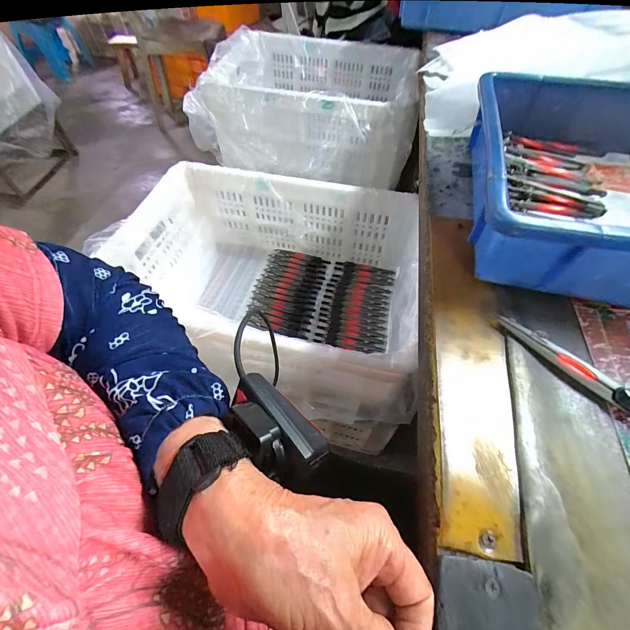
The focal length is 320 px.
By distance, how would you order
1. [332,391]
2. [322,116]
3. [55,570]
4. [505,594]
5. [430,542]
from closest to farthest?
[55,570] < [505,594] < [430,542] < [332,391] < [322,116]

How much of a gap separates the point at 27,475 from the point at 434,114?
1.781ft

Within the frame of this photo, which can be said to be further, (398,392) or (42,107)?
(42,107)

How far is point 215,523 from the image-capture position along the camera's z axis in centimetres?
13.9

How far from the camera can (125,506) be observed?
15.9 cm

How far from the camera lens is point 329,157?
2.482ft

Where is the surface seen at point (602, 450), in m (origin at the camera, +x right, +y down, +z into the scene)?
(0.186, 0.088, 0.206)

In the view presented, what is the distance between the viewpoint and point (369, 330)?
1.975 ft

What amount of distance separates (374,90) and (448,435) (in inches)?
39.28

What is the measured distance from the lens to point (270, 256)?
2.345 ft

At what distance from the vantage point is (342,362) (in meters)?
0.389

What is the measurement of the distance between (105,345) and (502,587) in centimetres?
27.2

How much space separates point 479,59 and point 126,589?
2.443ft

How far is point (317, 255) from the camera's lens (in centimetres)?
71.1

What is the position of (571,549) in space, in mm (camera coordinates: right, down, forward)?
(141, 129, 175)

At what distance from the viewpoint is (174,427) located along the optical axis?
0.566 ft

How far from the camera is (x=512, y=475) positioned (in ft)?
0.642

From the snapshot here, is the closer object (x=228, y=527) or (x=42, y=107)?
(x=228, y=527)

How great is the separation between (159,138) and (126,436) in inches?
81.90

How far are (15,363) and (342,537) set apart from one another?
0.165 meters

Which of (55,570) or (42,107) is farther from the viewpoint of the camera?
(42,107)

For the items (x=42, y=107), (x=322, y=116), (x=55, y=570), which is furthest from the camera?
(x=42, y=107)

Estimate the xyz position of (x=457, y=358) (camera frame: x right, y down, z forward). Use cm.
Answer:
(10.8, 3.3, 24.2)
